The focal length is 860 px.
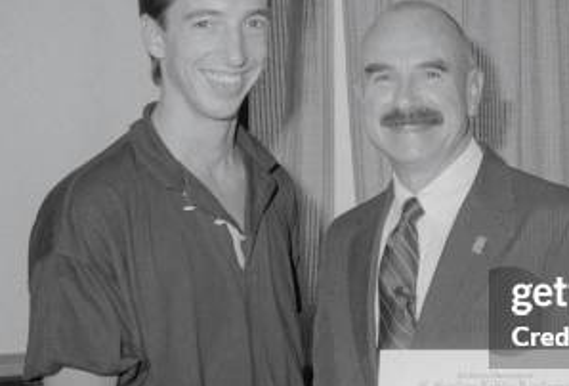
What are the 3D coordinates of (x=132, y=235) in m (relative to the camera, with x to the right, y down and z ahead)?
(-0.26, 0.08, 1.56)

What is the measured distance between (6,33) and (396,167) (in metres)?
0.83

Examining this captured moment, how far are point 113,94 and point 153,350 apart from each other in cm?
55

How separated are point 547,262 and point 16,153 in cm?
107

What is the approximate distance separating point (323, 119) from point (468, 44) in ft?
1.09

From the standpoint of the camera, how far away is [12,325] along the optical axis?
1889mm

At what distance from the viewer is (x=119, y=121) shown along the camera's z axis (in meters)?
1.76

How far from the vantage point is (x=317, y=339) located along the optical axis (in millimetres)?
1587

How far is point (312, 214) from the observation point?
1653 millimetres

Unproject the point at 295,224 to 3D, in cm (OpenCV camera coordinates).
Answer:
(2, 6, 165)

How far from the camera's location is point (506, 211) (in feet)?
4.87

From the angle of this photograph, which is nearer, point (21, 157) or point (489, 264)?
point (489, 264)

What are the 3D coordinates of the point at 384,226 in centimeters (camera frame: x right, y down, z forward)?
(18, 6, 155)

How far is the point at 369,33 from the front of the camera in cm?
160

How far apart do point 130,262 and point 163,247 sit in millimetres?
61

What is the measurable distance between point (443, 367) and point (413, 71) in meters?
0.52

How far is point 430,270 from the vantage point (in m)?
1.50

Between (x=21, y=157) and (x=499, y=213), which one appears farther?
(x=21, y=157)

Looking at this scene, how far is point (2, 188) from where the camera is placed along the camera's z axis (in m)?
1.81

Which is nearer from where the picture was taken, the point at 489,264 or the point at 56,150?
the point at 489,264

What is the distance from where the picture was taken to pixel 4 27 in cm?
178
